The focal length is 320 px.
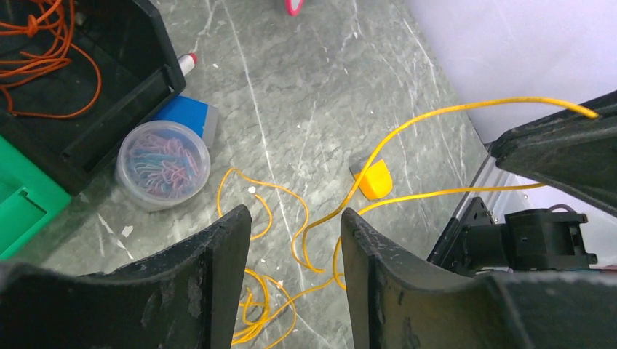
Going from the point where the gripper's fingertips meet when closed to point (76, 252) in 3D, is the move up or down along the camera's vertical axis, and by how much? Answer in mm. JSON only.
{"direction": "down", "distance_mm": 36}

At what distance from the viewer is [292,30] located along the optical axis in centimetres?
39.2

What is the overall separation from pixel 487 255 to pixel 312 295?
280 millimetres

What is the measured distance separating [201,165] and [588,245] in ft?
1.48

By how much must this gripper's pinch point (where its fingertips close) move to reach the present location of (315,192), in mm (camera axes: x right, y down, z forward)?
(15, 0, 203)

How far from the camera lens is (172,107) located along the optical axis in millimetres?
261

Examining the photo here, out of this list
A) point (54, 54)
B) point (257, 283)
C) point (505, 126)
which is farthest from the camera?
point (505, 126)

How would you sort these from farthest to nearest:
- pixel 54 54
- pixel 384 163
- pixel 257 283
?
pixel 384 163 → pixel 257 283 → pixel 54 54

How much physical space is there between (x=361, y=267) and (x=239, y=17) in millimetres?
341

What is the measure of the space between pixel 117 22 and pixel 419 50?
494mm

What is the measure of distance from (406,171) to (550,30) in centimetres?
35.8

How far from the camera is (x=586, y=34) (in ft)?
1.63

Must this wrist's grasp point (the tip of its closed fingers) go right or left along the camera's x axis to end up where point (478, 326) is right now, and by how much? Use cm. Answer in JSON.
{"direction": "right", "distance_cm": 2.7}

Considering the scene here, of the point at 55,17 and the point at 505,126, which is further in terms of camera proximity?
the point at 505,126

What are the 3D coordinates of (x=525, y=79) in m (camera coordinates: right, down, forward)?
(0.405, -0.180, 0.577)

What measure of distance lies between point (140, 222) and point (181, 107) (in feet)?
0.32

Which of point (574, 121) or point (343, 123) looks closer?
point (574, 121)

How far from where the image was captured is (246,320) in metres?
0.28

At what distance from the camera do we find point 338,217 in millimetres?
364

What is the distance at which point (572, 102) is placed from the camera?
1.811ft

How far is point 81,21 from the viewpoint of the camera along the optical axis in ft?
0.78

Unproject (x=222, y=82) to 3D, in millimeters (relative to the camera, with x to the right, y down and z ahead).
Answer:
(-86, -95, 317)

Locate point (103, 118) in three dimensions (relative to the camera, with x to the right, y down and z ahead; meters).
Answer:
(-0.135, -0.039, 0.206)

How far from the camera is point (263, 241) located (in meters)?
0.30

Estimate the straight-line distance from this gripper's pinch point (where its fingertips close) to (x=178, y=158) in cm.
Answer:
12.2

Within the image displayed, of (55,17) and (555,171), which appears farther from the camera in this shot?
(55,17)

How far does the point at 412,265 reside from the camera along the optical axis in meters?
0.08
